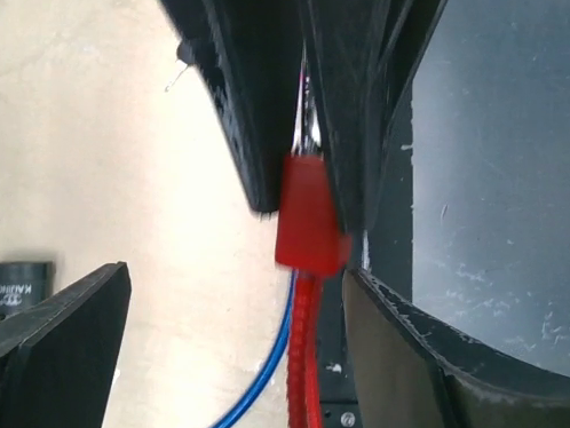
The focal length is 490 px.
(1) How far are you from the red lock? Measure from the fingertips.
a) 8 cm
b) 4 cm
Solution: b) 4 cm
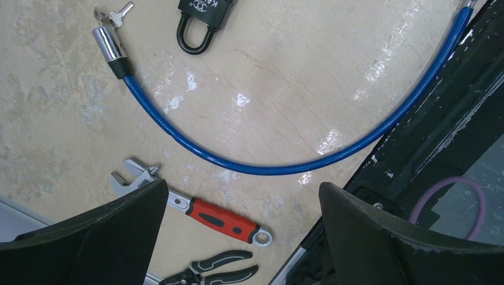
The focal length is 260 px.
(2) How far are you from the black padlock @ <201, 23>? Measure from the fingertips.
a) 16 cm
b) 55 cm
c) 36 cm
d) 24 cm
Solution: d) 24 cm
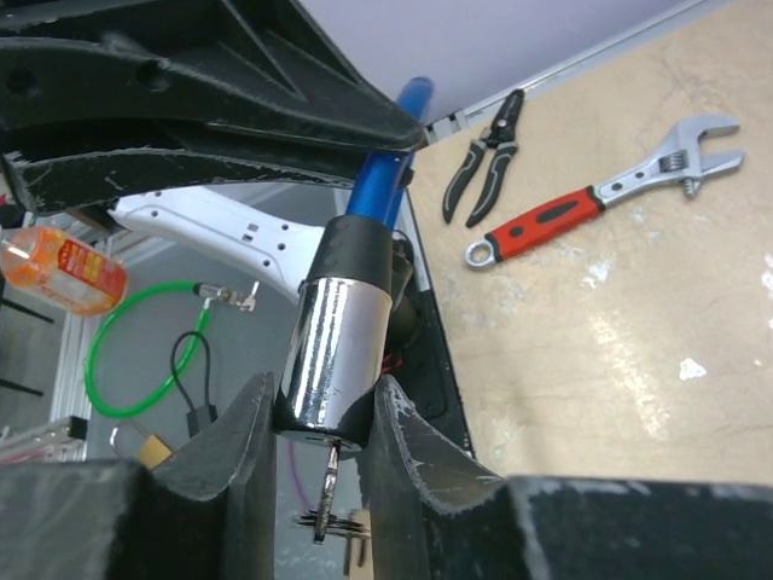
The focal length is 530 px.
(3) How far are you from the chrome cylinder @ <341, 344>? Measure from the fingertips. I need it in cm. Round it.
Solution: 3 cm
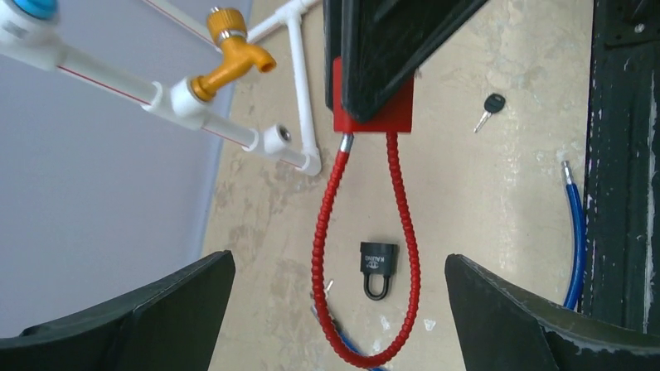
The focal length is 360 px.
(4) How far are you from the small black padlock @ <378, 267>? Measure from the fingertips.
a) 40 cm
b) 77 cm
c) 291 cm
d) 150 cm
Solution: a) 40 cm
